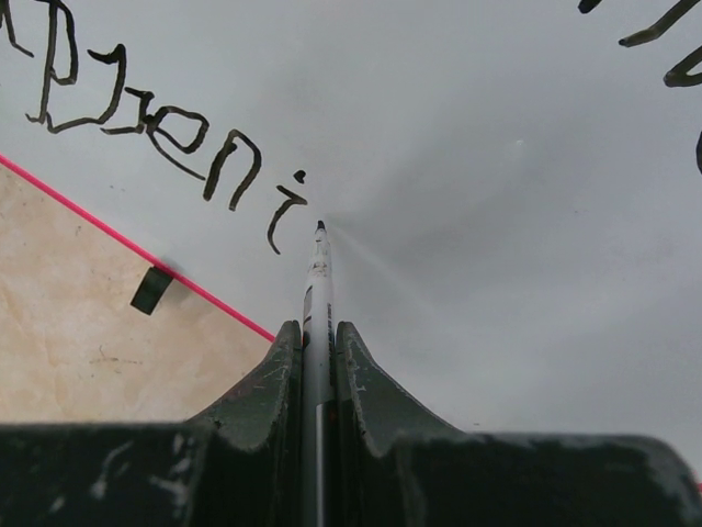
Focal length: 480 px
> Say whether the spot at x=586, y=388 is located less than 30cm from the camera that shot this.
Yes
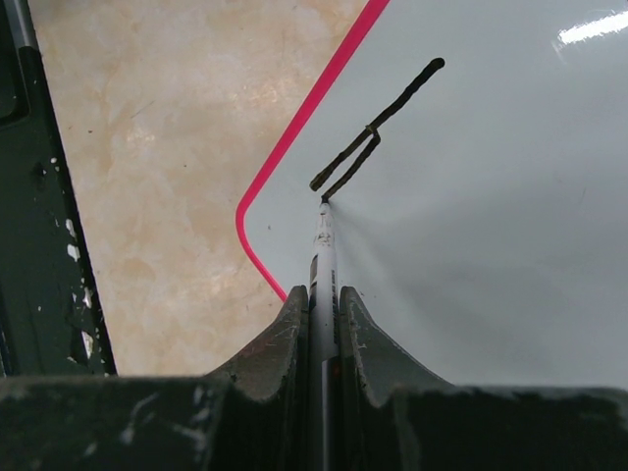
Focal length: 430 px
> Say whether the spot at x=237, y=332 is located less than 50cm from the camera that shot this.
Yes
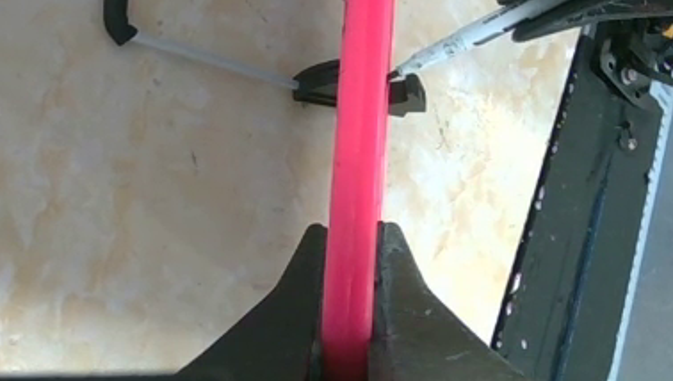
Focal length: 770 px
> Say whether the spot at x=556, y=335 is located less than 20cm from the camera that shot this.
No
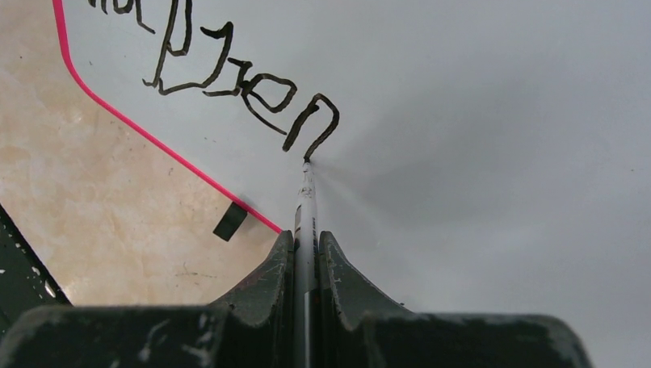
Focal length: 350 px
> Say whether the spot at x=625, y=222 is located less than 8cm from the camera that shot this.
No
